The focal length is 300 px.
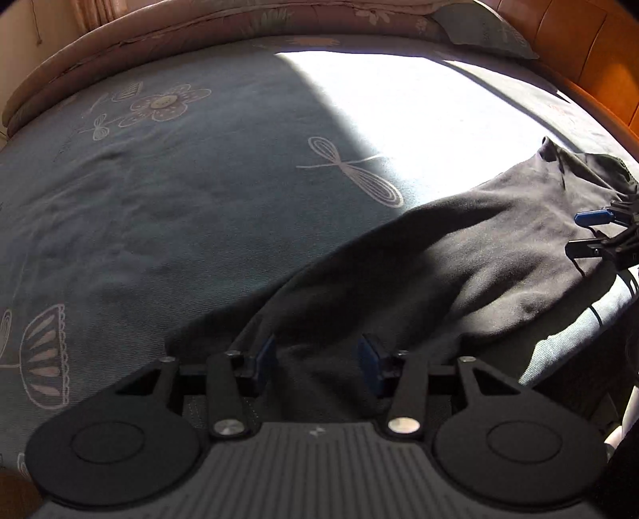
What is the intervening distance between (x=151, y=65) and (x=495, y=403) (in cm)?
88.5

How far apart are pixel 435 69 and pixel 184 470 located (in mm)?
698

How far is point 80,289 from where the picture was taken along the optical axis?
0.200 metres

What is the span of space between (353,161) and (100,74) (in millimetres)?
822

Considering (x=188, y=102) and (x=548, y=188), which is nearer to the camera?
(x=548, y=188)

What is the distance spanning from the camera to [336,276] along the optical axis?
0.189 metres

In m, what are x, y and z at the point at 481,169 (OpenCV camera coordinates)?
(0.191, -0.116, 0.293)

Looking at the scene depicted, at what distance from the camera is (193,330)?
0.600 ft

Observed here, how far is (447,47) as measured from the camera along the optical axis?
25.05 inches

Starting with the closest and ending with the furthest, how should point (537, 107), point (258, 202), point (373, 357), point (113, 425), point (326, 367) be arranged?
point (113, 425) → point (373, 357) → point (326, 367) → point (258, 202) → point (537, 107)

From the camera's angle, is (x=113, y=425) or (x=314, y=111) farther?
(x=314, y=111)

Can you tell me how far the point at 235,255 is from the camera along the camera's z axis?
0.220 metres

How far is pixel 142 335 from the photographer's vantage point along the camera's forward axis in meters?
0.184

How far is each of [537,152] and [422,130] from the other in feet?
0.566

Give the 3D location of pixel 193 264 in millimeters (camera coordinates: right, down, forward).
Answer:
(-95, -4, 216)

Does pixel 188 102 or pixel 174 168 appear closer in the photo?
pixel 174 168

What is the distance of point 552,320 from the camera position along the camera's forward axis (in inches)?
7.13

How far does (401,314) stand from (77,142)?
54.4 centimetres

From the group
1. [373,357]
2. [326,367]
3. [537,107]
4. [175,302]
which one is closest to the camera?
[373,357]

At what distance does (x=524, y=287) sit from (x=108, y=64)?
1002 mm

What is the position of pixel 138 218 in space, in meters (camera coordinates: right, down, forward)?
(-0.170, -0.048, 0.243)

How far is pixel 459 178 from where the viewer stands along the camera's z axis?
27.9 centimetres

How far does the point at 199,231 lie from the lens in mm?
233
